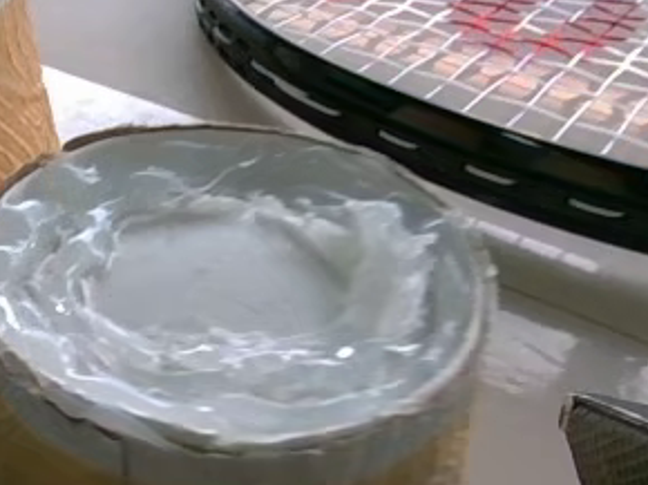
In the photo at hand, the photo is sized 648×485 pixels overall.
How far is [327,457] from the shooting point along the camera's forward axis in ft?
0.251

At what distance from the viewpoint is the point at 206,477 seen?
7.4cm

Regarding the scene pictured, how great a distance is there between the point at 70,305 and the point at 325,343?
2.5cm

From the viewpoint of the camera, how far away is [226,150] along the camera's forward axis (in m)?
0.108

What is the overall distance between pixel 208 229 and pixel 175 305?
0.013m

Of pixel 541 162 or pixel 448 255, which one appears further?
pixel 541 162

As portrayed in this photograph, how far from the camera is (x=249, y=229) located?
0.325 feet

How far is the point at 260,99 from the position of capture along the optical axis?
0.918 ft

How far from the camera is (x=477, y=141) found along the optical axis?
22.8 centimetres

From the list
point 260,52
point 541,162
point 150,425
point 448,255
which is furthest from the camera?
point 260,52

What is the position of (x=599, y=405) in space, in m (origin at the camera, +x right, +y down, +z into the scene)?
(0.029, 0.018, 0.100)

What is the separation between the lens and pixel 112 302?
8.7 centimetres

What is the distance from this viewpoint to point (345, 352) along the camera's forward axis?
8.5 cm

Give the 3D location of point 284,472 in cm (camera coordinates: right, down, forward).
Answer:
(-0.3, 2.0, 7.5)

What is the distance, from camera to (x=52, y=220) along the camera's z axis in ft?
0.313

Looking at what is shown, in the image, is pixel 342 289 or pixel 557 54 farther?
pixel 557 54

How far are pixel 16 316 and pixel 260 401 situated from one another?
0.025 metres

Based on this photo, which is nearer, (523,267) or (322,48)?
(523,267)

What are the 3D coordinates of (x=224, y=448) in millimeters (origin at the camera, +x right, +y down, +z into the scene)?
(-8, 17, 73)

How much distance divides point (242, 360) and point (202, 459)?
12mm

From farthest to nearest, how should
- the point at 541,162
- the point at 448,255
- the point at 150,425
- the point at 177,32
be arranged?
the point at 177,32 → the point at 541,162 → the point at 448,255 → the point at 150,425

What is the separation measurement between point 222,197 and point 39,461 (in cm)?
3.8
